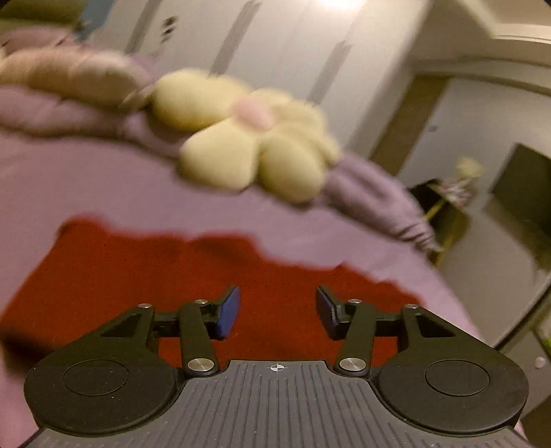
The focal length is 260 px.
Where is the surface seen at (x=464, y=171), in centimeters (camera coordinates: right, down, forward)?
(158.5, -47.6, 169.5)

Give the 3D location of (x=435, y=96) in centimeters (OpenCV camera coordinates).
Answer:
(211.1, -174.2, 260.0)

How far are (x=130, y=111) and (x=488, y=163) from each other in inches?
102.34

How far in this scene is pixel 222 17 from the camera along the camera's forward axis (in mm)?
1478

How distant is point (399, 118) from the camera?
10.821 feet

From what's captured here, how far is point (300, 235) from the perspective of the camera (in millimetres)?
502

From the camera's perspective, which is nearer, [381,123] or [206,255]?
[206,255]

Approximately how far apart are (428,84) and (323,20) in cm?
220.3

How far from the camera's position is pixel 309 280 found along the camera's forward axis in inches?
14.33

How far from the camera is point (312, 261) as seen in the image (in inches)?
17.38

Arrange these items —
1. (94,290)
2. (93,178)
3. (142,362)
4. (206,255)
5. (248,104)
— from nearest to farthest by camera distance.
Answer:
(142,362)
(94,290)
(206,255)
(93,178)
(248,104)

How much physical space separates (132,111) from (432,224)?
2428mm

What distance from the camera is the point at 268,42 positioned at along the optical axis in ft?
5.357

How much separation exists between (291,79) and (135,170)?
179.0 centimetres

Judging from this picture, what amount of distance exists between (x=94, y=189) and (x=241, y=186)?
0.938ft

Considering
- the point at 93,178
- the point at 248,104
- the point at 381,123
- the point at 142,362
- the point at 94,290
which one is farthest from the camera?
the point at 381,123

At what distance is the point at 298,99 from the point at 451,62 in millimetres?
2467

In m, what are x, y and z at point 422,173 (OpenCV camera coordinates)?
(1.700, -0.637, 2.586)

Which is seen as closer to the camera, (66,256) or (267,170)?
(66,256)

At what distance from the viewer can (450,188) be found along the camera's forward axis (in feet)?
5.701

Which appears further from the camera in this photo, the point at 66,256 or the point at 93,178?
the point at 93,178

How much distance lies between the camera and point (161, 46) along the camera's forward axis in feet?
5.059

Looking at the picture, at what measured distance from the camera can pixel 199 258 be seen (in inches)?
11.35
